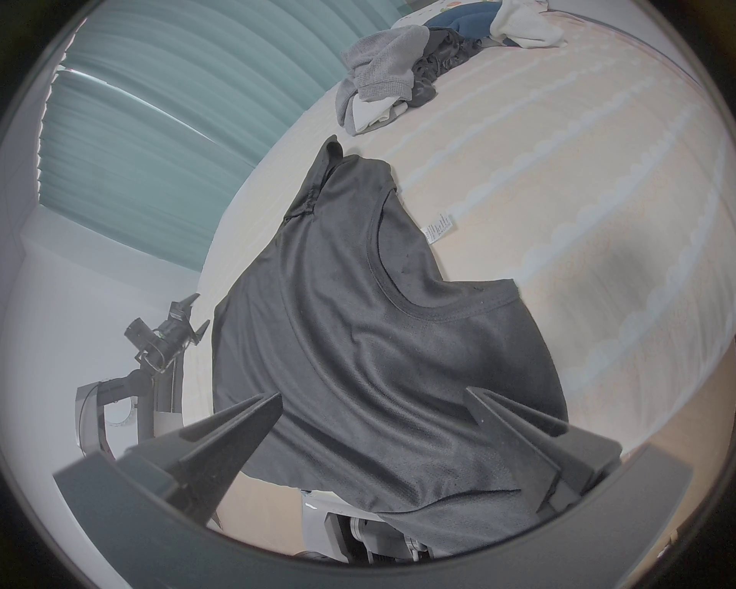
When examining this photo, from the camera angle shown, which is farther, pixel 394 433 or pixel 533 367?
pixel 394 433

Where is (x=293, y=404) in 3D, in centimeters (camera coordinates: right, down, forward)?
(-8.4, 12.5, 20.1)

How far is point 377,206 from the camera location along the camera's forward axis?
20.5 cm

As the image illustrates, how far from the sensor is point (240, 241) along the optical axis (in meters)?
0.55

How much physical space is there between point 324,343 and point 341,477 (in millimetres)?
131

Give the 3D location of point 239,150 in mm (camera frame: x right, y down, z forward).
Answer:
(-976, -1092, 1141)

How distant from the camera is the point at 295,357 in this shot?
0.726 feet

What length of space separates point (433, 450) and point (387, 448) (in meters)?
0.04

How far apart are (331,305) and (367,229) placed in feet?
0.30

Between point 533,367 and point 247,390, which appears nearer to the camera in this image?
point 533,367

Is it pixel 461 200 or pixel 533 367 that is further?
pixel 461 200

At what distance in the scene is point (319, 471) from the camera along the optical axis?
6.16 inches

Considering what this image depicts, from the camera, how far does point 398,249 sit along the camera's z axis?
0.593 ft

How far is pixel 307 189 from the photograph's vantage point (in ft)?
0.91

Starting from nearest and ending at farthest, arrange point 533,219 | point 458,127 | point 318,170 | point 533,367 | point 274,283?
point 533,367 < point 533,219 < point 458,127 < point 318,170 < point 274,283

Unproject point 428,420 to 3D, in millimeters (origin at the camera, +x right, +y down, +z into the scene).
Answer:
(42, 86, 119)

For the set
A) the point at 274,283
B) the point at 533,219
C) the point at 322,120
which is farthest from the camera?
the point at 322,120

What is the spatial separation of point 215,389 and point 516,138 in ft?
2.18

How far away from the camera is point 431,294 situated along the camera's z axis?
5.79 inches

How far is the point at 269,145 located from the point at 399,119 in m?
1.49

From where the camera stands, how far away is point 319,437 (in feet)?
0.54

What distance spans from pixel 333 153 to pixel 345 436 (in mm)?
340

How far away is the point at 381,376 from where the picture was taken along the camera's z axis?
0.494 feet
